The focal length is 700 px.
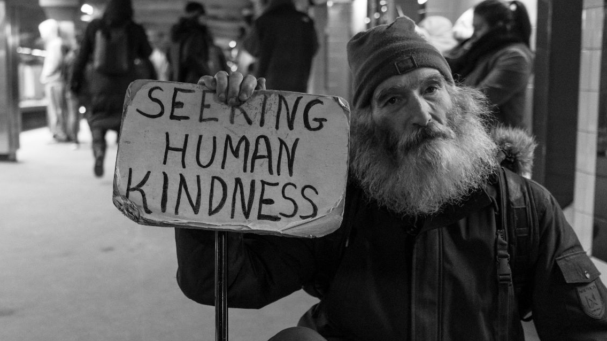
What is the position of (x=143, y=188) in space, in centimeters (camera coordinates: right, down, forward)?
(-31, 4, 134)

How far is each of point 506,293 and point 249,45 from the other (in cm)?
455

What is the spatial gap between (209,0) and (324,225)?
1867 cm

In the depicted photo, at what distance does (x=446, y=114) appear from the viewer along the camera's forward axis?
5.49 feet

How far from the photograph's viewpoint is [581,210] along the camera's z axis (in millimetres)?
2976

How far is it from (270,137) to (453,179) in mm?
463

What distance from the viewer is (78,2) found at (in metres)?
15.1

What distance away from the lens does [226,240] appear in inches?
55.2

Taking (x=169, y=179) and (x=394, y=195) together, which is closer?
(x=169, y=179)

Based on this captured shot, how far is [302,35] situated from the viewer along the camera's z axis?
227 inches

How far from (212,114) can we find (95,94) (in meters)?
5.20

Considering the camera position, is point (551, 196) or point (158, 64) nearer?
point (551, 196)

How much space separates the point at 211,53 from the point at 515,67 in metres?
4.33

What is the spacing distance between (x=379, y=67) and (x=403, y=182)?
289mm

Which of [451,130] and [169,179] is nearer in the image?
[169,179]

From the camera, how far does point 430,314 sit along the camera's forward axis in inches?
59.4

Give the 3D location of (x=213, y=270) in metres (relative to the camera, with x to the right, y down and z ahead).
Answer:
(-0.20, 0.22, 1.54)

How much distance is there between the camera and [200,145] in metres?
1.38

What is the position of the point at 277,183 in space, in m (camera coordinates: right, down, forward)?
(-0.05, 0.03, 1.36)

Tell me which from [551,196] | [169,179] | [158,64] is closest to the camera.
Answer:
[169,179]

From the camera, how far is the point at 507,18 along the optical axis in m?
3.47

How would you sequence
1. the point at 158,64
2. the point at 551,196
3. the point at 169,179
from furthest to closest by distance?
the point at 158,64, the point at 551,196, the point at 169,179

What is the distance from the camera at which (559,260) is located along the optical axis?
1524mm
